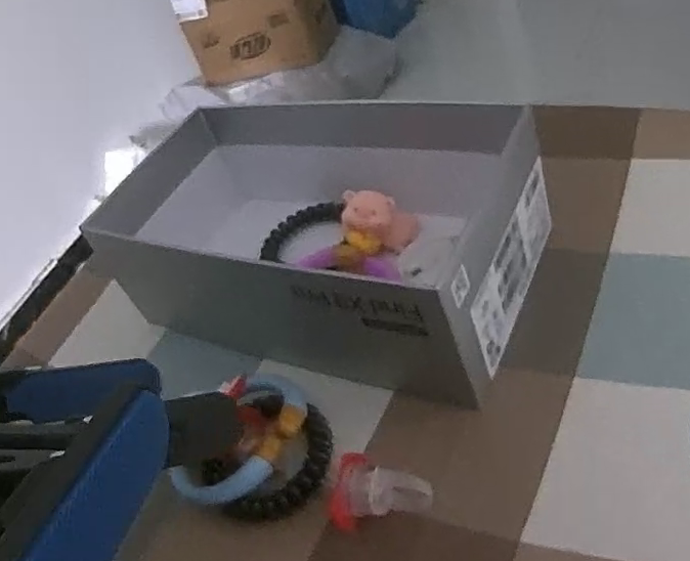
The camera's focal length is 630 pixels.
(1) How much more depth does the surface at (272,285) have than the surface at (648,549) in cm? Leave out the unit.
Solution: 5.7
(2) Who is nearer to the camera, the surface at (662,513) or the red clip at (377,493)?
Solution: surface at (662,513)
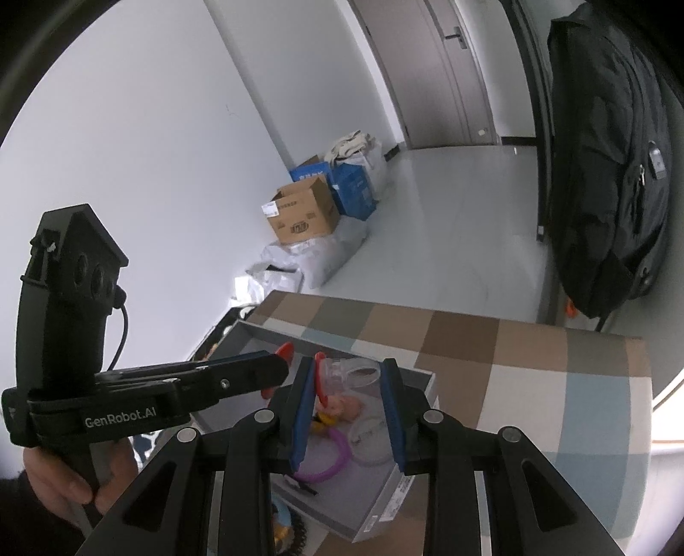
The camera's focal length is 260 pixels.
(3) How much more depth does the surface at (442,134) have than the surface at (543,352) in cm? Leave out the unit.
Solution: 170.9
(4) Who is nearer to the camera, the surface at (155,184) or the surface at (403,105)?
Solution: surface at (155,184)
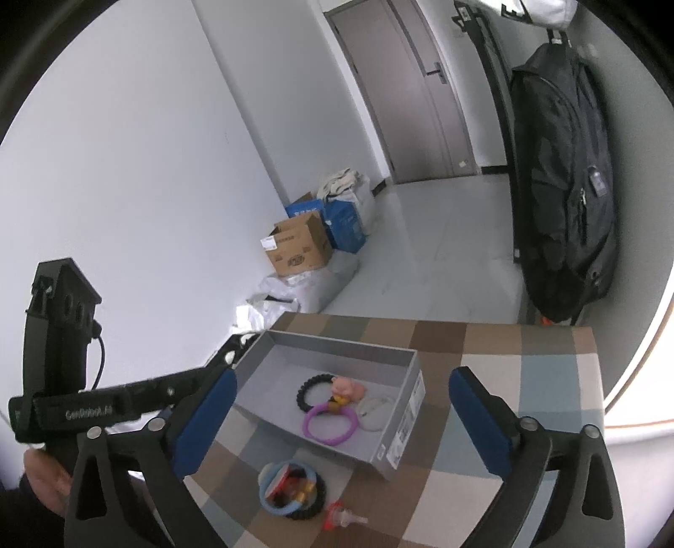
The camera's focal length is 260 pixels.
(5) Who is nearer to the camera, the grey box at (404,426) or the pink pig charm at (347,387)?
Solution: grey box
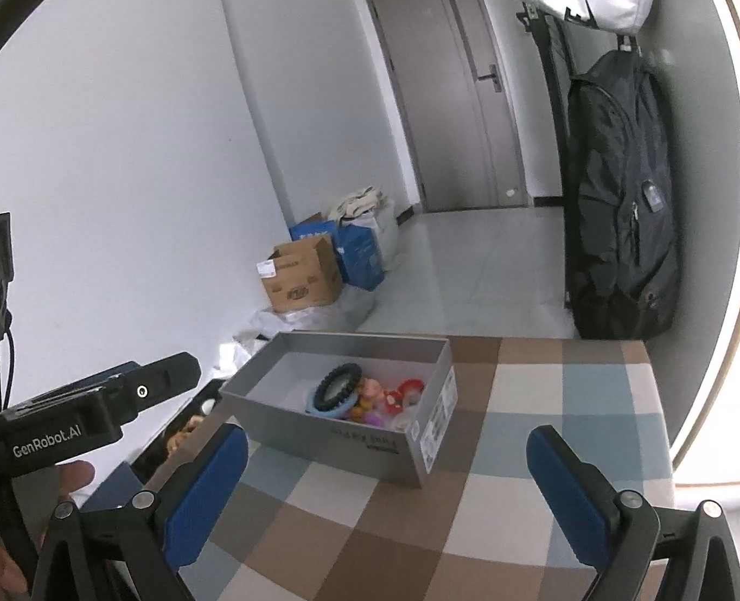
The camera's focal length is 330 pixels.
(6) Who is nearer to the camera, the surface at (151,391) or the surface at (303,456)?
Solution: surface at (151,391)
